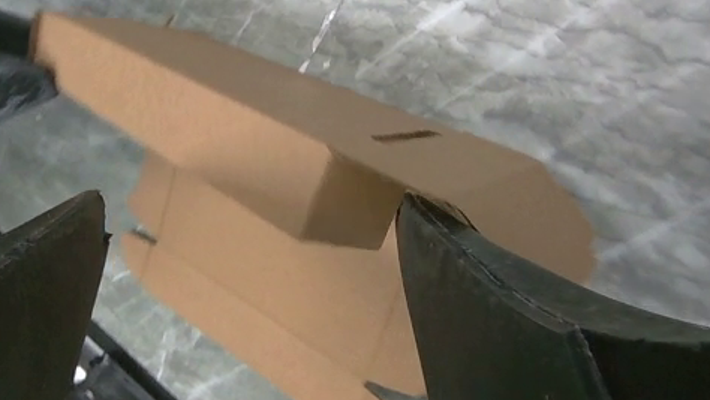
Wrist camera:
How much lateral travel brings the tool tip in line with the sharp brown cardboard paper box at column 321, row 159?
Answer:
1.8 centimeters to the right
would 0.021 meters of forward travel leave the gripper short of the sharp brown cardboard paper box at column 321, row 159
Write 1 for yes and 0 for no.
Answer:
0
